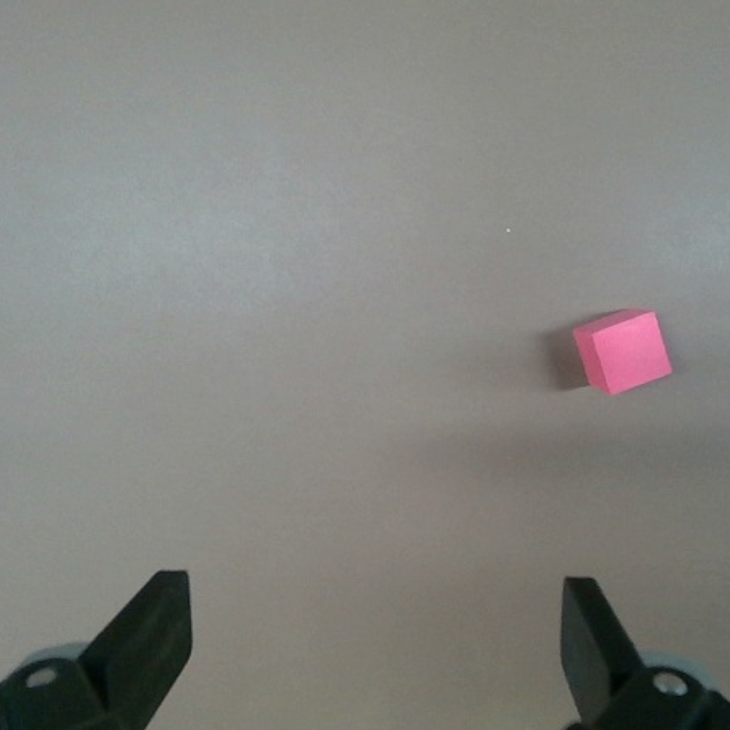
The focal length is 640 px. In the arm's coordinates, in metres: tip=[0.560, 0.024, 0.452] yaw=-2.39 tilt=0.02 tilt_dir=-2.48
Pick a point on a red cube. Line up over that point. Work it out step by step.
Red cube: at (623, 350)
Spot straight below the gripper: (396, 394)
Offset right in the picture ≈ 0.202 m
Offset up in the picture ≈ 0.042 m
Picture right, in the arm's axes = (cos(yaw), sin(yaw)) = (cos(-2.39), sin(-2.39)) = (-0.731, -0.683)
Picture up, in the arm's axes = (-sin(yaw), cos(yaw)) = (0.683, -0.731)
Move = offset right × picture right + offset up × picture up = 0.202 × (-0.731, -0.683) + 0.042 × (0.683, -0.731) = (-0.119, -0.169) m
Goal = tip + move = (0.560, 0.024) + (-0.119, -0.169) = (0.441, -0.145) m
Length of the move = √((-0.119)² + (-0.169)²) = 0.207 m
Already lined up (within 0.02 m)? 0.207 ≥ 0.02, so no
